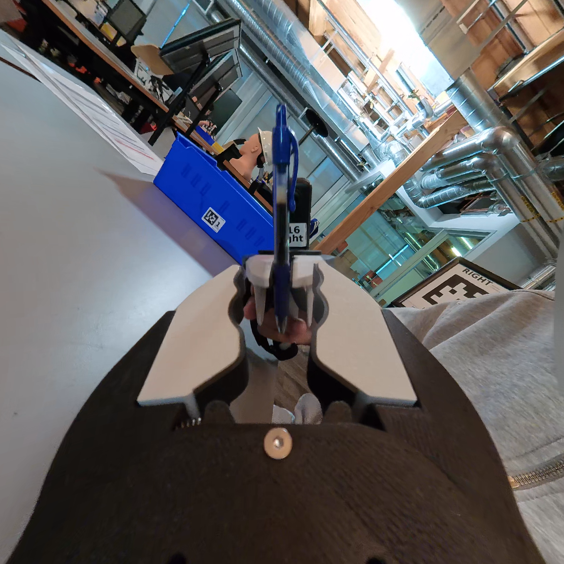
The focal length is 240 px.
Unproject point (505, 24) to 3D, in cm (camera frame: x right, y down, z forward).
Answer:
(202.2, -232.8, 213.9)

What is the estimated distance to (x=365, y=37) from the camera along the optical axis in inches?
134.93

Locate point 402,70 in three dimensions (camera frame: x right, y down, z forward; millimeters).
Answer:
(1201, -2103, 2352)

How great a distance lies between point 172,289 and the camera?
0.830ft

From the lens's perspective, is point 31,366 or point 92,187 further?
point 92,187

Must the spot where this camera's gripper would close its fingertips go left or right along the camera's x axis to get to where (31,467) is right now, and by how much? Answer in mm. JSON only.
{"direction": "left", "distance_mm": 99}

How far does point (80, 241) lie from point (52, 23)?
2.73 meters

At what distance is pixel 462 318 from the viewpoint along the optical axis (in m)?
0.33

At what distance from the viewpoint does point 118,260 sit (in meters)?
0.22

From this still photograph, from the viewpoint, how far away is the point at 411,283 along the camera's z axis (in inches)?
166.96

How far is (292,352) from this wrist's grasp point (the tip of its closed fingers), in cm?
16.0

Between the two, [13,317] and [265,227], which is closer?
[13,317]

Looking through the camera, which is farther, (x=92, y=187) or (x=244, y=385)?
(x=92, y=187)

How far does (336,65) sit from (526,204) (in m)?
4.01

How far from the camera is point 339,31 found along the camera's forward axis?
3.26 m

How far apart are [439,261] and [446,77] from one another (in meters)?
3.07

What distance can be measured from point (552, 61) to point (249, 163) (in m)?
2.44

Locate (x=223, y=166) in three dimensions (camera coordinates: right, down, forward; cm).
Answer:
(-70.3, -138.0, 282.4)

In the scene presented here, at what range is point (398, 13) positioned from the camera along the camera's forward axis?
6.284ft

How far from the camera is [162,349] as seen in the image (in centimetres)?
7.6

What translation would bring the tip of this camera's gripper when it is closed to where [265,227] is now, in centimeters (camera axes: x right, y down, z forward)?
(-3.0, -9.4, 30.6)

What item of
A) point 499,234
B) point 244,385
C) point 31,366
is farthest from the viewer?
point 499,234

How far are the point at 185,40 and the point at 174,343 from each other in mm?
1199

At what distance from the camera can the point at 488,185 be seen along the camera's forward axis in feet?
8.65

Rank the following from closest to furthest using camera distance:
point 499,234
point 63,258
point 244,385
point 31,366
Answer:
point 244,385 < point 31,366 < point 63,258 < point 499,234

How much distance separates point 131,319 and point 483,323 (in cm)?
37.4

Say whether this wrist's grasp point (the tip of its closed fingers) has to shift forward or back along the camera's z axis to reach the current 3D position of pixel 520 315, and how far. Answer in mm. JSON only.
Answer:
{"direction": "forward", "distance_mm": 127}
